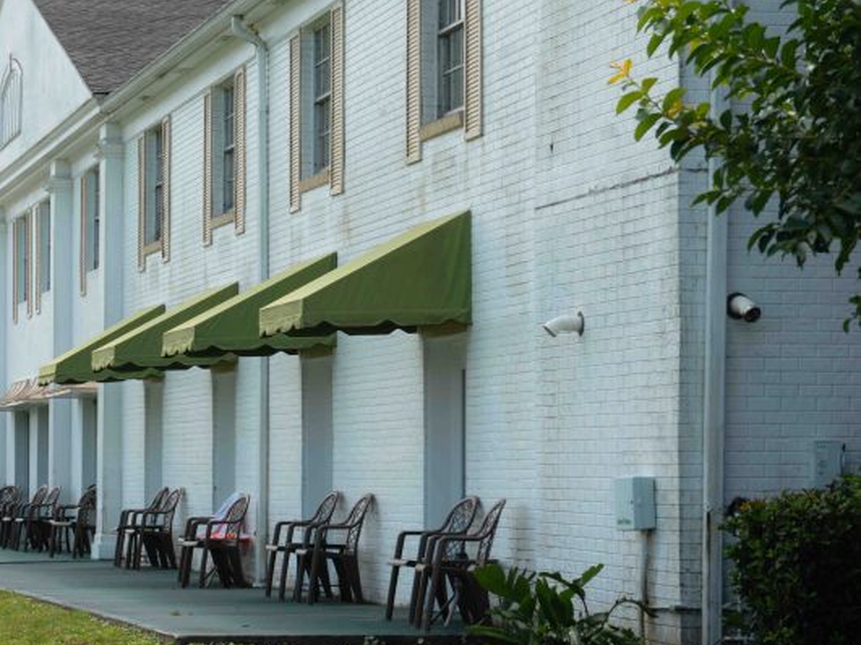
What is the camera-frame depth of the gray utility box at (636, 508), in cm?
1227.3
